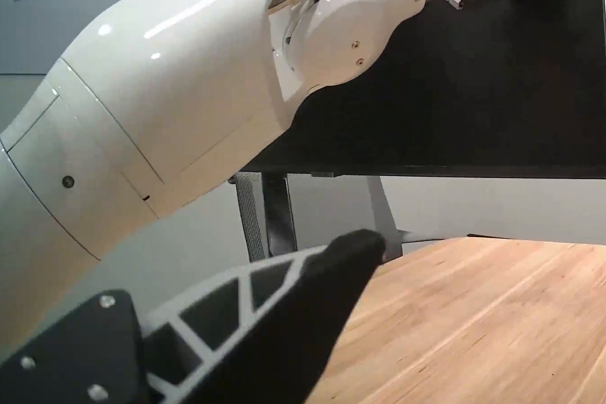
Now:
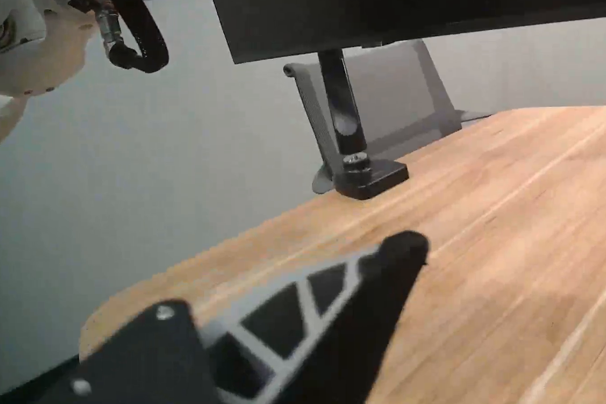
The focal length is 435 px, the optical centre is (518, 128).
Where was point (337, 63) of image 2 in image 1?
[280, 183]
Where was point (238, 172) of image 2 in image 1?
[165, 265]
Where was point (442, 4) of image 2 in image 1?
[396, 147]
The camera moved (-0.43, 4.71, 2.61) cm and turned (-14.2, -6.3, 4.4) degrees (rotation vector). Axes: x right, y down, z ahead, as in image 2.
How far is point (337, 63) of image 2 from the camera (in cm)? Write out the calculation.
In image 1: (280, 183)
Lens distortion: too large to triangulate
Depth ≈ 72.6 cm
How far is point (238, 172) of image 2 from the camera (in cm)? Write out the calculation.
In image 1: (165, 265)
Lens distortion: too large to triangulate
Depth ≈ 169.0 cm
